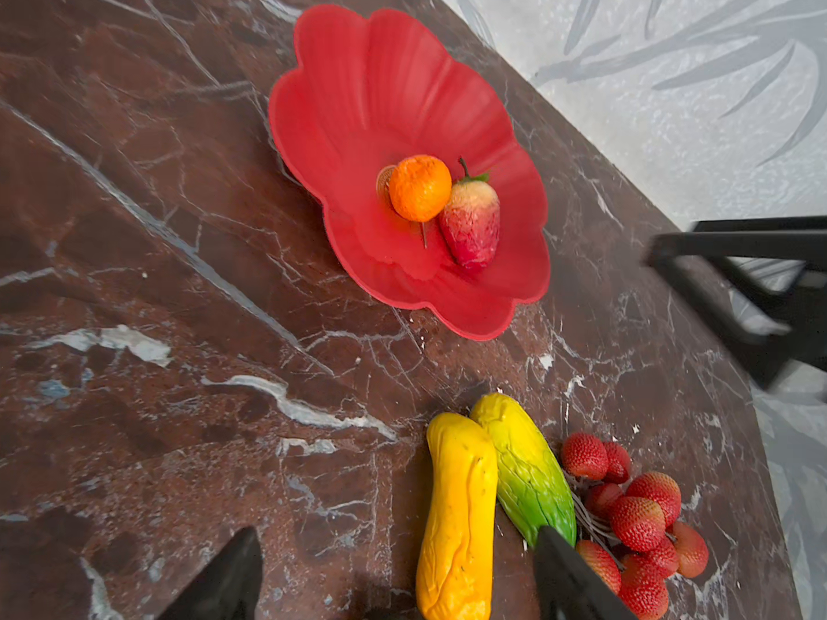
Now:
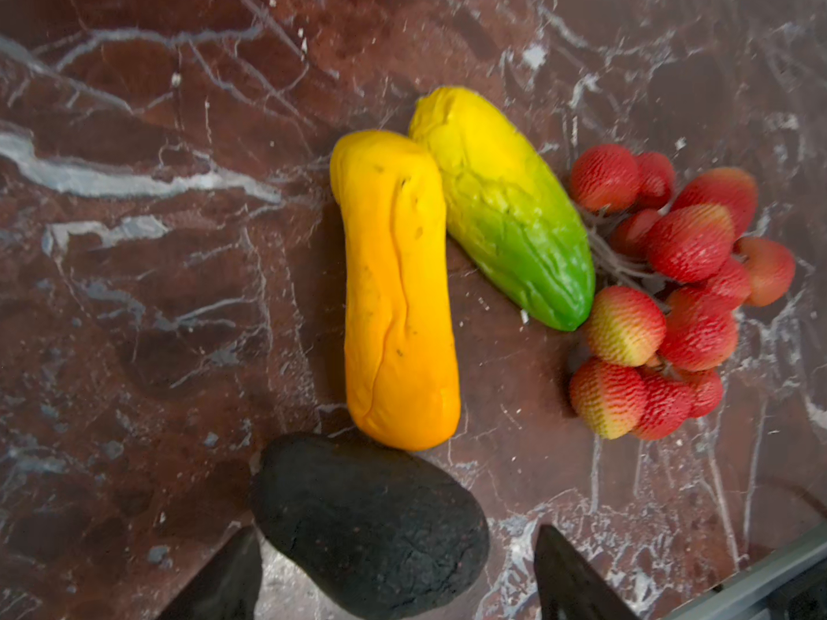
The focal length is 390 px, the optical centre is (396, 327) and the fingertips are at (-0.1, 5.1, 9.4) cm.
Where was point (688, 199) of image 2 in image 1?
[638, 489]
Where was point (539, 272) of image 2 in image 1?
[542, 522]
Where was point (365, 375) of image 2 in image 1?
[437, 578]
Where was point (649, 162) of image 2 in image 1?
[614, 451]
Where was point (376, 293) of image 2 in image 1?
[453, 525]
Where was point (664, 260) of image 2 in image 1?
[621, 532]
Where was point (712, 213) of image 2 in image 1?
[652, 508]
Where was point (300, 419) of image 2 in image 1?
[379, 596]
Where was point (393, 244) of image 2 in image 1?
[467, 495]
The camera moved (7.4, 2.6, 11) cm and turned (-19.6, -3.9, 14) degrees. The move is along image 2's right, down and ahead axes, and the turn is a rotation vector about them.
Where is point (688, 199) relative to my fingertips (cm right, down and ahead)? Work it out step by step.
Same point in image 1: (638, 489)
Lens distortion: small, but non-square pixels can throw off triangulation
Depth ≈ 21.7 cm
Right of the camera ≈ 16.3 cm
Down from the camera ≈ -6.7 cm
Offset = (right, down, depth) - fingertips = (16.3, -6.7, 21.7) - (-0.1, 5.1, 9.4) = (16.4, -11.8, 12.3) cm
Would closing now pinch that exact spot? no
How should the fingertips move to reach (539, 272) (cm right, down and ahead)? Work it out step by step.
Same point in image 1: (542, 522)
Lens distortion: small, but non-square pixels can throw off triangulation
Depth ≈ 18.4 cm
Right of the camera ≈ 6.7 cm
Down from the camera ≈ -2.4 cm
Offset = (right, down, depth) - fingertips = (6.7, -2.4, 18.4) - (-0.1, 5.1, 9.4) = (6.8, -7.5, 9.0) cm
Would closing now pinch that exact spot? no
